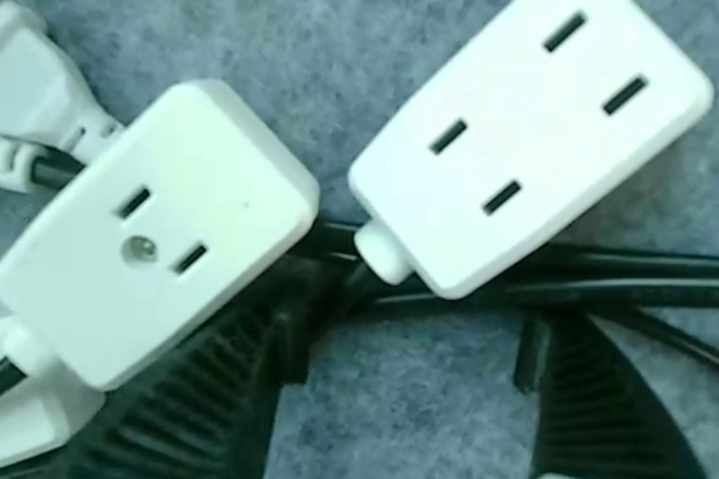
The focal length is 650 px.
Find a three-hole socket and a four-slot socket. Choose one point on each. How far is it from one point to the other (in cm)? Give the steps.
Three-hole socket: pixel (157, 225), depth ~ 12.3 cm
Four-slot socket: pixel (536, 119), depth ~ 11.1 cm
Gap in the image plane ~ 7.1 cm
Depth gap = 12.3 - 11.1 = 1.2 cm
Total distance = sqrt(gap in the image plane**2 + depth gap**2) = sqrt(7.1**2 + 1.2**2) = 7.2 cm
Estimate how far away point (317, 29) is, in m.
0.15
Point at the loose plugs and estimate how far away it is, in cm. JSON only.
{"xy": [5, 76], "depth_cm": 15.8}
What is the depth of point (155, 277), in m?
0.13
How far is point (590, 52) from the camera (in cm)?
10.8
